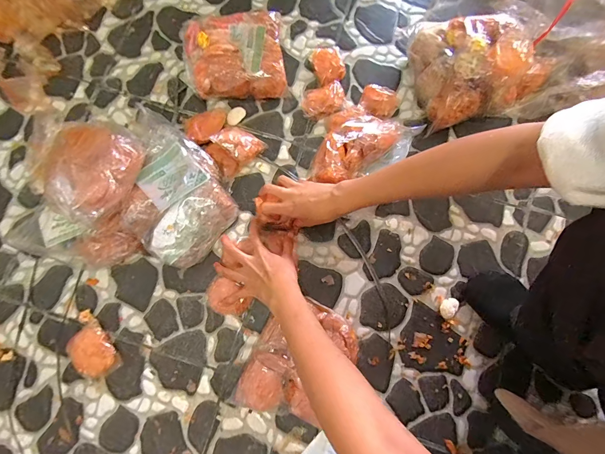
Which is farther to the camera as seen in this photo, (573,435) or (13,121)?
(13,121)

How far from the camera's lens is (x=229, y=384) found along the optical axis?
1.615 ft

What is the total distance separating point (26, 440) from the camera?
473mm

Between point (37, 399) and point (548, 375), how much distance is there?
76.6 centimetres

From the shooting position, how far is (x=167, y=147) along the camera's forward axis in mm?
523

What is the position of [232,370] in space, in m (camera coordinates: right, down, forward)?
(-0.109, 0.223, 0.498)

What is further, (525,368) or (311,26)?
(311,26)

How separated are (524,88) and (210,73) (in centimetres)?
53.3

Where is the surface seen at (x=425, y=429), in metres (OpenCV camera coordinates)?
(0.182, 0.298, 0.471)

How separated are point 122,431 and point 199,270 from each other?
0.257 meters

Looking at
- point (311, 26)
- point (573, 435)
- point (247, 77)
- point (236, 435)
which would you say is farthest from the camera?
point (311, 26)

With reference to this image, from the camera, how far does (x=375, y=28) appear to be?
1.962 feet

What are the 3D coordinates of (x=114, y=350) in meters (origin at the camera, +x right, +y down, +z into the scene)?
(-0.291, 0.191, 0.494)

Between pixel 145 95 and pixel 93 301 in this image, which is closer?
pixel 93 301

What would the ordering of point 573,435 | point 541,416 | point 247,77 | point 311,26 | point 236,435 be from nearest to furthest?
point 573,435 → point 541,416 → point 236,435 → point 247,77 → point 311,26

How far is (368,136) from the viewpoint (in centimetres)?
49.8

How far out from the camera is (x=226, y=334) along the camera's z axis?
1.667ft

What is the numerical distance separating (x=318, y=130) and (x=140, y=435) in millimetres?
561

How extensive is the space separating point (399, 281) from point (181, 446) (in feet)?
1.359

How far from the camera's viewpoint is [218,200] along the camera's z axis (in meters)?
0.503

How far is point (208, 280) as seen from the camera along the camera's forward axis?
523 mm

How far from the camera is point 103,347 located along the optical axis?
48.8cm

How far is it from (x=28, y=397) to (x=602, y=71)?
39.63 inches
